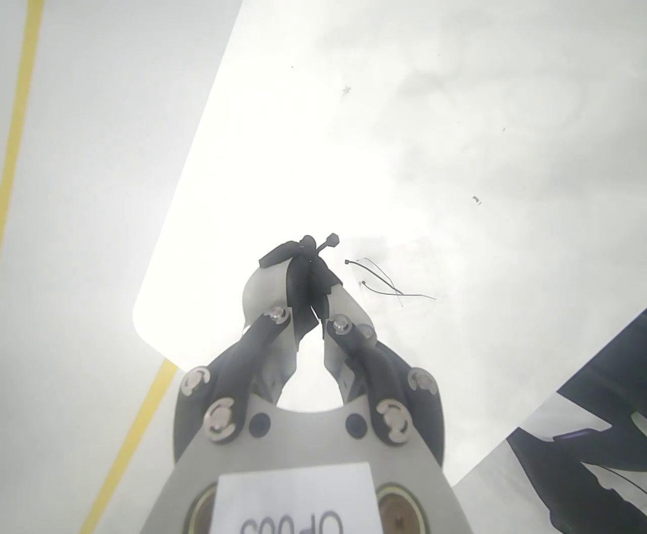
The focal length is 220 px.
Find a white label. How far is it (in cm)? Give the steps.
Position in the image: (324, 499)
Edge pixels: (216, 498), (375, 498)
Apparent size = 375 - 216 = 159 px
Actual size ≈ 3.3 cm
Depth = focal length · actual size / apparent size = 220 · 3.3 / 159 = 4.6 cm
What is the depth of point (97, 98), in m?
0.53
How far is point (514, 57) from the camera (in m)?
0.24
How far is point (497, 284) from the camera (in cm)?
27.6
